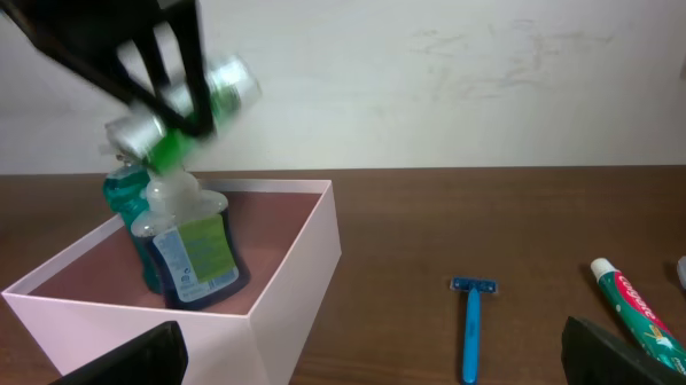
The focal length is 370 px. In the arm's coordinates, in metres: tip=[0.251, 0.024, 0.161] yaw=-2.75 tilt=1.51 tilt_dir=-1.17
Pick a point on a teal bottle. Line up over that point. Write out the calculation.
Teal bottle: pixel (127, 194)
Spot straight below the gripper: below the image
Offset right in the image ≈ -0.218 m
Offset up in the image ≈ 0.225 m
Image right, in the arm's axes = (cos(yaw), sin(yaw)) = (cos(-2.75), sin(-2.75)) = (-0.924, -0.382)
Image up, in the arm's axes = (-sin(yaw), cos(yaw)) = (0.382, -0.924)
Move = offset right × image right + offset up × image up = -0.218 × (-0.924, -0.382) + 0.225 × (0.382, -0.924) = (0.287, -0.125) m
New position = tip + move = (0.251, 0.024) + (0.287, -0.125) = (0.538, -0.101) m
Distance to move = √(0.287² + (-0.125)²) = 0.313 m
Lined up before moving (within 0.02 m)? 0.313 ≥ 0.02, so no
